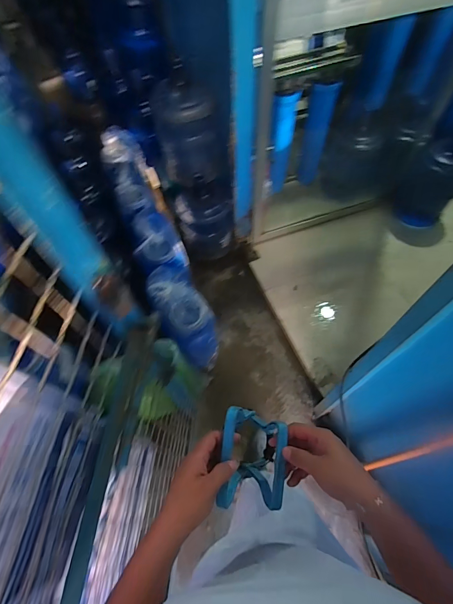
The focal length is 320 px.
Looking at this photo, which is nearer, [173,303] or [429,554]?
[429,554]

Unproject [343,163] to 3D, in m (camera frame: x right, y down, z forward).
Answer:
(0.663, -0.781, 1.794)

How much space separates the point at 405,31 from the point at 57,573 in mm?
1961

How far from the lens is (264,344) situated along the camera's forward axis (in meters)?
1.555

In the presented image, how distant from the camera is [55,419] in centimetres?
40.1

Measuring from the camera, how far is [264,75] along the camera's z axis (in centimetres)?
103.3

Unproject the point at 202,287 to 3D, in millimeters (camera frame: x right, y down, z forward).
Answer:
(-126, -77, 1637)

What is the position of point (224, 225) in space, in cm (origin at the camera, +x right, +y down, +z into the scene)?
(-0.9, -38.5, 159.1)

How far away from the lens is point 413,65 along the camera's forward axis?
1.437m

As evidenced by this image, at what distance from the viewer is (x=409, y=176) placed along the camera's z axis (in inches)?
65.45

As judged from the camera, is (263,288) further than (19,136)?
Yes

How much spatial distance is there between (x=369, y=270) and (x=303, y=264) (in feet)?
1.130

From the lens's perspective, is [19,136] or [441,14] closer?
[19,136]

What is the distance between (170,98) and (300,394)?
1.339m

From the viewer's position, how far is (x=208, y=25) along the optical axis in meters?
1.079

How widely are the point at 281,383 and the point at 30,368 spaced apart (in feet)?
4.022

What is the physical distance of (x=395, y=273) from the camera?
5.263 ft

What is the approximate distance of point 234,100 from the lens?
107.5 centimetres

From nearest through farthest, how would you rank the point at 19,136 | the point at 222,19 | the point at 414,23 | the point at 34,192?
the point at 19,136
the point at 34,192
the point at 222,19
the point at 414,23

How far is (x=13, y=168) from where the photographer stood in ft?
0.924

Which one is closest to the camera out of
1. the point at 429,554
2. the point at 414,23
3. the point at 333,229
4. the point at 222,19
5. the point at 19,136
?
the point at 19,136

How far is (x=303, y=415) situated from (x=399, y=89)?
1.584 meters

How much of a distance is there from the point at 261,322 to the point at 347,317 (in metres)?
0.457
